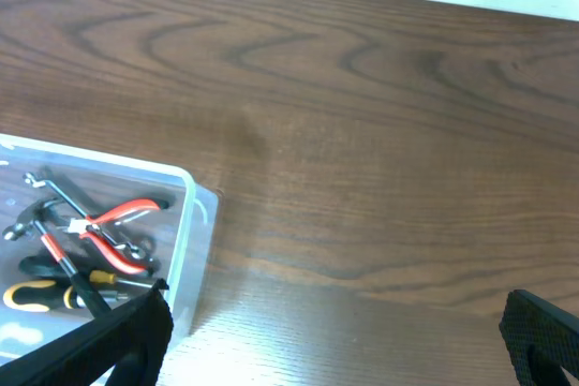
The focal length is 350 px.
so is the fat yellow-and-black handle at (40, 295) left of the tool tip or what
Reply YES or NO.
YES
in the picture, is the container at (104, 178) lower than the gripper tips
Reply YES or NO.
NO
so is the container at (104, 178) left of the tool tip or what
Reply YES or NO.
YES
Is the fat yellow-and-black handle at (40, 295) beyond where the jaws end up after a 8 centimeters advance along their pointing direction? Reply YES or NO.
YES
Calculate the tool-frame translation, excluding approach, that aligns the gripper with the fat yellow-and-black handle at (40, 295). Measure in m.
left 0.300 meters and down 0.171 meters
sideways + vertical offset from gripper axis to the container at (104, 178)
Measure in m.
left 0.264 meters and down 0.079 meters
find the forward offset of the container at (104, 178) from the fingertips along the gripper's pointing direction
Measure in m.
0.291 meters
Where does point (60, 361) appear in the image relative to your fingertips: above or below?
below
